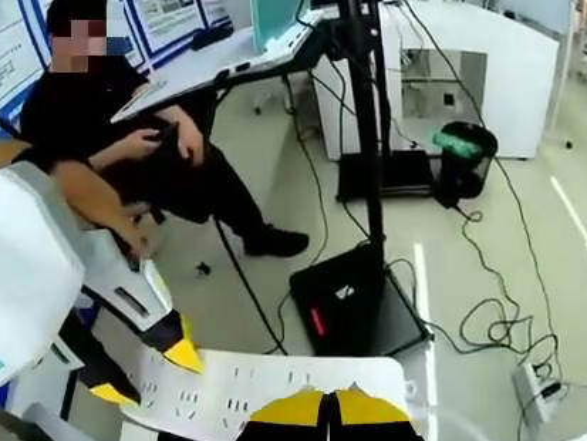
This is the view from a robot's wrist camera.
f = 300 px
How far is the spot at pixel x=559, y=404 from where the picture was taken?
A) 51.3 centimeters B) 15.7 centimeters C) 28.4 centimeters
A

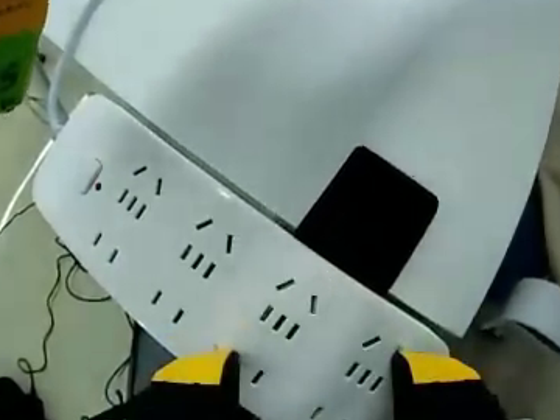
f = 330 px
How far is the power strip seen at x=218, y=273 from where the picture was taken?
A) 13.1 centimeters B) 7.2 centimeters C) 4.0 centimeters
A

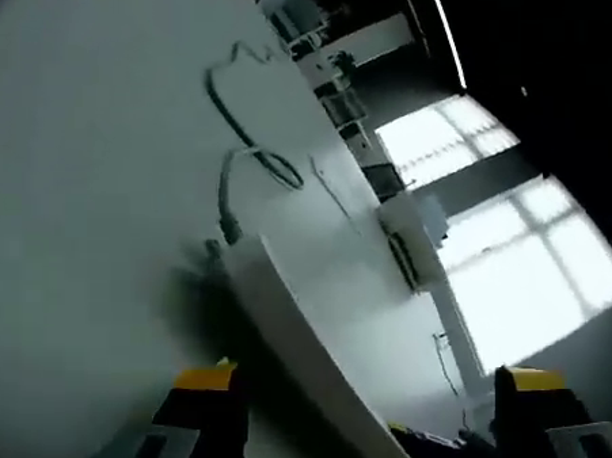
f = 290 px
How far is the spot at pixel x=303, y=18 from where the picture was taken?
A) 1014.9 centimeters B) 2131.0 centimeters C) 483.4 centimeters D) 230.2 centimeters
D

